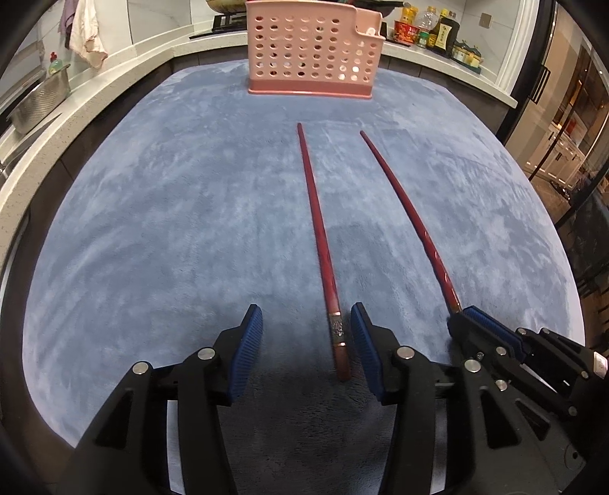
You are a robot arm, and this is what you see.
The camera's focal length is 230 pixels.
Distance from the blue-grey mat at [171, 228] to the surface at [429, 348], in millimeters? ~199 millimeters
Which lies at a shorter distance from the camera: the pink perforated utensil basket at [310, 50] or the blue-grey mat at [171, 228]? the blue-grey mat
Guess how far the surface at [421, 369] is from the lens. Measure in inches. ~2.6 inches
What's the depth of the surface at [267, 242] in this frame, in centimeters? ~15.6 centimeters
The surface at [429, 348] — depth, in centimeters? ~12.4 centimeters
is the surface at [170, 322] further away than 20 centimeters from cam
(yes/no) no
